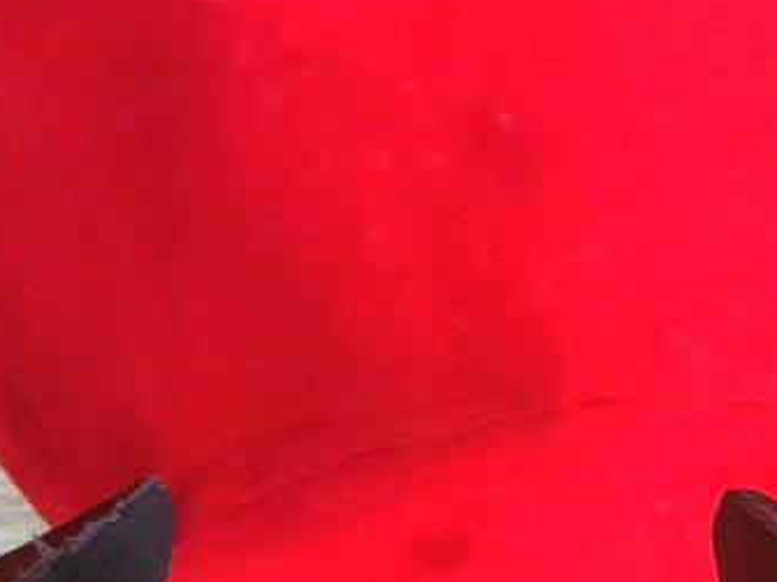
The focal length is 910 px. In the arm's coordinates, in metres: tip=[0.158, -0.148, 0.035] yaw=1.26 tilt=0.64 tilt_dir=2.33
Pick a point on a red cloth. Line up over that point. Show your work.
Red cloth: pixel (471, 205)
Spot straight below the gripper: (405, 452)
Offset right in the image ≈ 0.012 m
Offset up in the image ≈ 0.046 m
Image right, in the arm's axes = (cos(yaw), sin(yaw)) = (cos(1.26), sin(1.26)) = (0.306, 0.952)
Image up, in the arm's axes = (-sin(yaw), cos(yaw)) = (-0.952, 0.306)
Move = offset right × image right + offset up × image up = 0.012 × (0.306, 0.952) + 0.046 × (-0.952, 0.306) = (-0.040, 0.026) m
New position = tip + move = (0.158, -0.148) + (-0.040, 0.026) = (0.118, -0.122) m
Distance to move = √((-0.040)² + 0.026²) = 0.048 m
Already lined up (within 0.02 m)? 0.048 ≥ 0.02, so no
